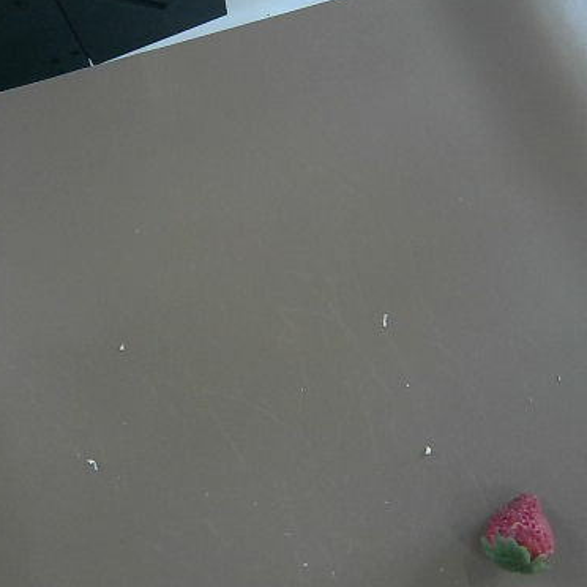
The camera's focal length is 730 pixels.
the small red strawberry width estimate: 3.3 centimeters
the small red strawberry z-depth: 34.4 centimeters
